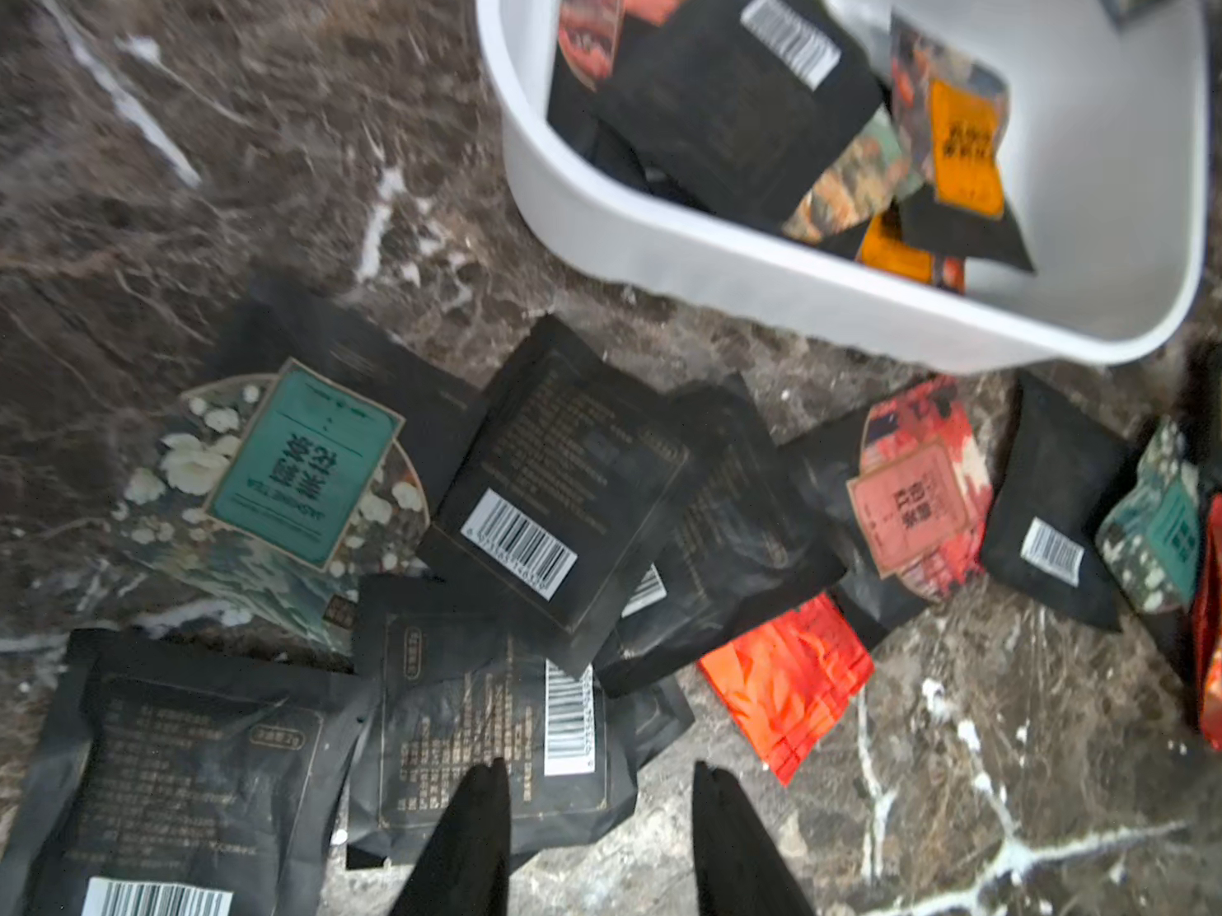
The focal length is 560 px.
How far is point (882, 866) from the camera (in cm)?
21.1
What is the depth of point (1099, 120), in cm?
21.2
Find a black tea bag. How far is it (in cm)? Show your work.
Position in the image: (1069, 464)
Opposite edges: (1046, 604), (1087, 416)
Span in pixels = √((1087 - 1046)² + (604 - 416)²) = 192 px
True span ≈ 8.3 cm
Distance from the camera = focal length × true span / span in pixels = 560 × 8.3 / 192 = 24.2 cm
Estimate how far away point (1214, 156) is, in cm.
29.3
